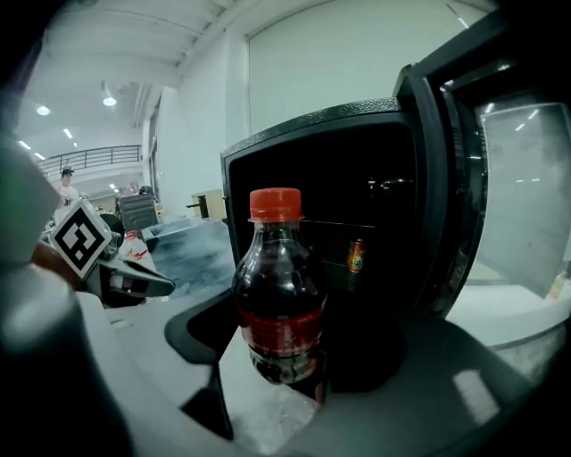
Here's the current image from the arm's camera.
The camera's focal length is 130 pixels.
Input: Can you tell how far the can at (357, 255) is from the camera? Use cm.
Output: 40.4 centimetres.
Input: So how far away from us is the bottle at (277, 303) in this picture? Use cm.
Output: 6.1 centimetres.
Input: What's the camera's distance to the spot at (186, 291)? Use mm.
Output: 646 millimetres.
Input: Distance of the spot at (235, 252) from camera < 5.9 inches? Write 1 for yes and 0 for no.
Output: 0
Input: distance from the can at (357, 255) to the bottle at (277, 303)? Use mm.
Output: 429 millimetres.
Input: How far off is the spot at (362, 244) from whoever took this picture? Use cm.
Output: 39.7 centimetres.
